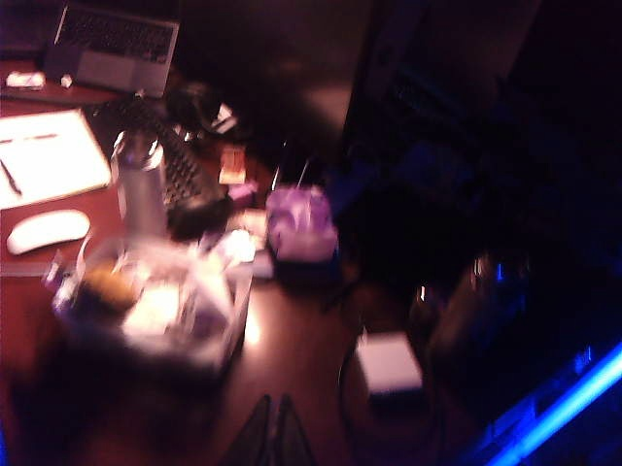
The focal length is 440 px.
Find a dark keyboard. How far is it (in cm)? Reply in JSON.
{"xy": [95, 31], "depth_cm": 113.8}
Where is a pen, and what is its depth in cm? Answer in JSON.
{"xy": [12, 180], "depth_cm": 81.2}
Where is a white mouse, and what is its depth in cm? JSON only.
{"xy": [52, 227], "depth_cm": 74.1}
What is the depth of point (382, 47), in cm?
127.4
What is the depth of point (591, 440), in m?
0.765
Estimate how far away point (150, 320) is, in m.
0.566
